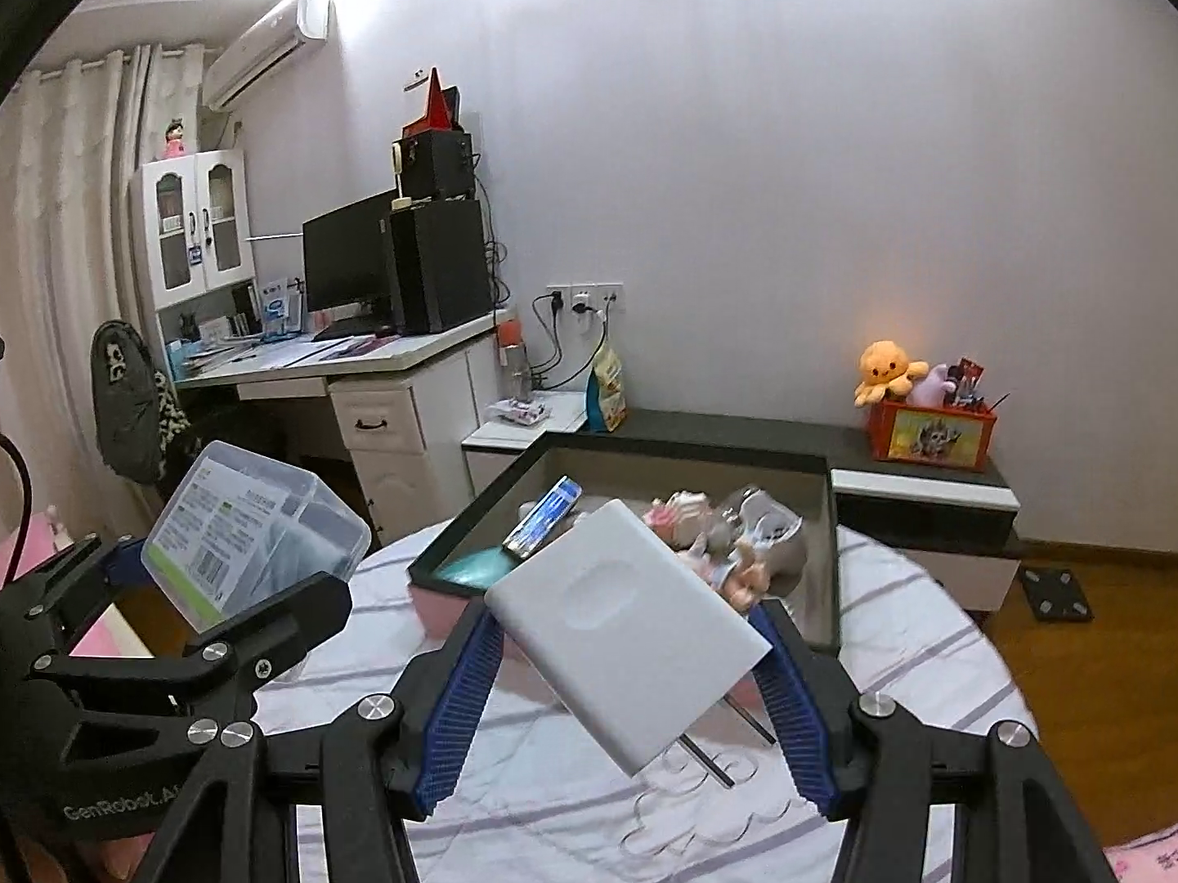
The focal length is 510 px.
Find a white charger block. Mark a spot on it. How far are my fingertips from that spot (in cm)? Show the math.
Where the fingertips would meet: at (625, 621), depth ~ 12.9 cm
White charger block: at (628, 629), depth ~ 9.7 cm
Forward = object depth - fingertip depth = 9.7 - 12.9 = -3.2 cm
Right of the fingertips ~ 0.0 cm
Down from the fingertips ~ -0.8 cm
Total distance = sqrt(forward**2 + right**2 + down**2) = sqrt((-3.2)**2 + 0.0**2 + (-0.8)**2) = 3.3 cm
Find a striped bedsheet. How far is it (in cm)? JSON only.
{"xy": [550, 862], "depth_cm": 19.0}
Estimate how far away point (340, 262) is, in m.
1.40
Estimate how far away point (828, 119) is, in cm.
95.4
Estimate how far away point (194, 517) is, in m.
0.10
